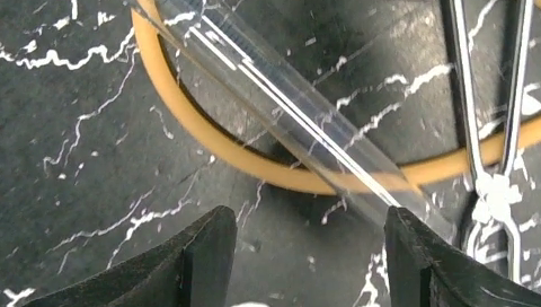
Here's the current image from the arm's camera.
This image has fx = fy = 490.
[request] What distance separates the spot at (186, 38) from the camera? I need it in millimeters.
[reply] 170 millimeters
[request] How far off is the spot at (56, 95) from whoever took this picture? I need it in millimeters.
[reply] 188 millimeters
[request] For the spot at (539, 253) and the spot at (422, 289), whose distance to the camera is larger?
[reply] the spot at (539, 253)
